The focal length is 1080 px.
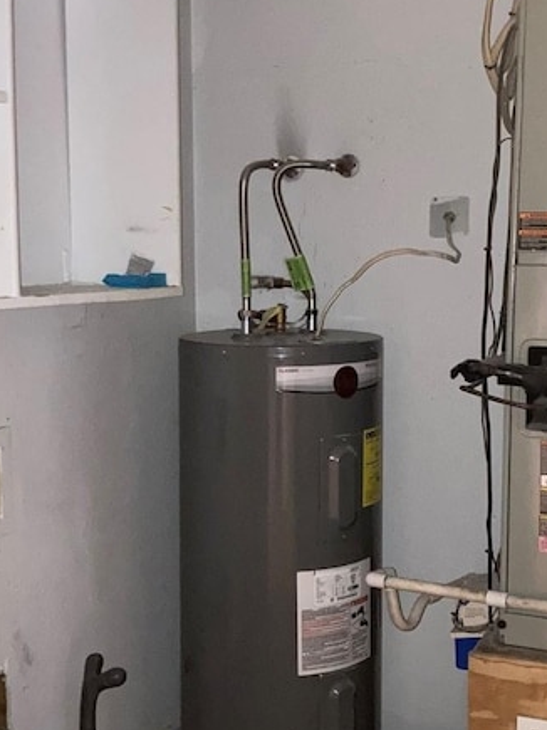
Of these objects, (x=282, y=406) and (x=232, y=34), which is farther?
(x=232, y=34)

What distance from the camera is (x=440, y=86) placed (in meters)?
2.60

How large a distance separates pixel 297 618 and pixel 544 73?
1.25 m

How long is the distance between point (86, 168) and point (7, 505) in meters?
0.78

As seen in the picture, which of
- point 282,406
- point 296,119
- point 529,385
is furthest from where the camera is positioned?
point 296,119

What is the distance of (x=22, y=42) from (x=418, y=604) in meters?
1.49

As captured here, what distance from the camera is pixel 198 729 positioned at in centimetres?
249

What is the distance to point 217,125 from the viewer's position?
2.84 m

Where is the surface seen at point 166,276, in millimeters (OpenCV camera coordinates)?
(-229, -191, 2331)

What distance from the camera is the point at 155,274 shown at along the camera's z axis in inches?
91.8

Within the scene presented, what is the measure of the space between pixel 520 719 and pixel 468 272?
1.07m

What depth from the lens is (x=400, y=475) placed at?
272cm

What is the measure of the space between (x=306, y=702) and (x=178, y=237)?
1.07m

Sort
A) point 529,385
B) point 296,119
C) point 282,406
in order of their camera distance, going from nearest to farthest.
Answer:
point 529,385 → point 282,406 → point 296,119

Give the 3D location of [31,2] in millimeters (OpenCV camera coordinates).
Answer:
(-530, -794, 2380)

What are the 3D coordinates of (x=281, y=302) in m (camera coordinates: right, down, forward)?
(0.02, -0.16, 2.82)

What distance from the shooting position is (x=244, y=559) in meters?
2.39

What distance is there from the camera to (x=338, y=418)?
7.79 ft

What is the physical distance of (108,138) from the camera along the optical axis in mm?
2434

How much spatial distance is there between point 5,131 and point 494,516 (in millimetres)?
1470

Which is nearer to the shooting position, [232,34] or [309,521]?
[309,521]

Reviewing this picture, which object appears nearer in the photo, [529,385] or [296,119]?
[529,385]

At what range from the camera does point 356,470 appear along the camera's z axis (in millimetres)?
2419
